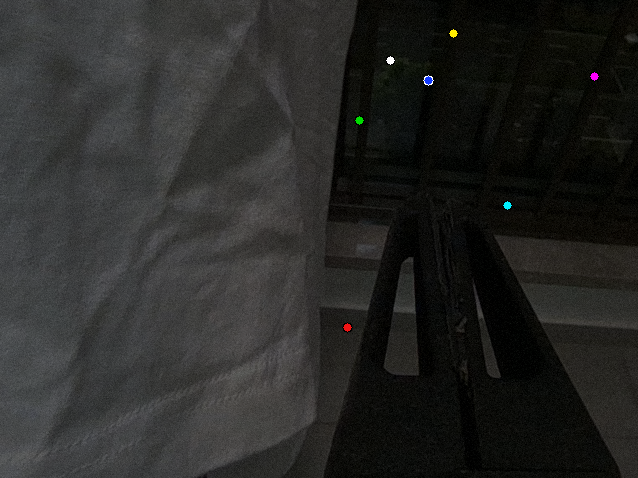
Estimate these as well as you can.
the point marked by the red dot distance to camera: 127.1 centimeters
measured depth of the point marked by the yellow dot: 83.2 centimeters
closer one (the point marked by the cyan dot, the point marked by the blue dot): The point marked by the blue dot
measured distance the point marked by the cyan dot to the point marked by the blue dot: 33.4 centimeters
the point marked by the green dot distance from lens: 96.3 centimeters
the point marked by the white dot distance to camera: 88.8 centimeters
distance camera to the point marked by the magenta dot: 85.5 centimeters
